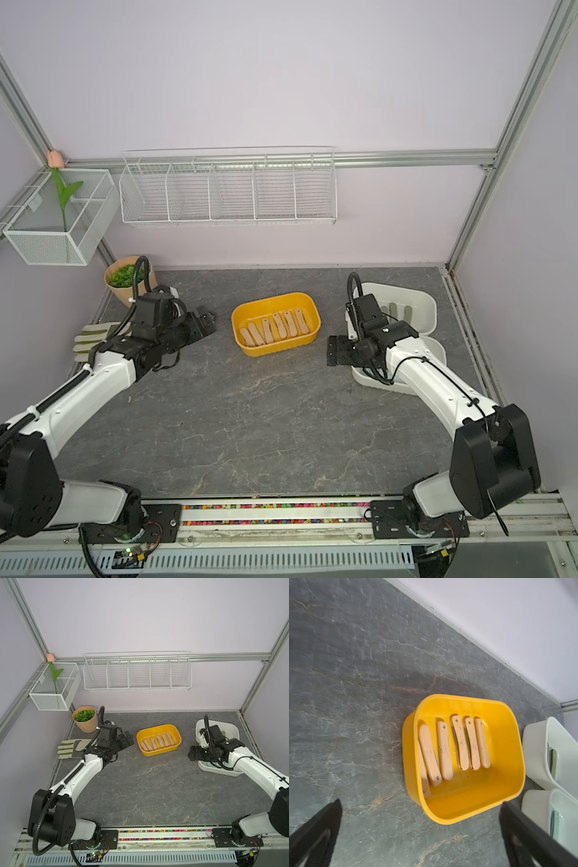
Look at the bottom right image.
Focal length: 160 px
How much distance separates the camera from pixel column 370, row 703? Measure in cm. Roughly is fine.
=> 24cm
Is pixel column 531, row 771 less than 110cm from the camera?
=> yes
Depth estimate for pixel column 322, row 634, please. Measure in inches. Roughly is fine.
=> 9in
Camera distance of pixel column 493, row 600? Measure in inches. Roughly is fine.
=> 14in
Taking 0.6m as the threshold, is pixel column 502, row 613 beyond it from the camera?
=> no
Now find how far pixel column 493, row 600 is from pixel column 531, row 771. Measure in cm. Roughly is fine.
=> 39cm
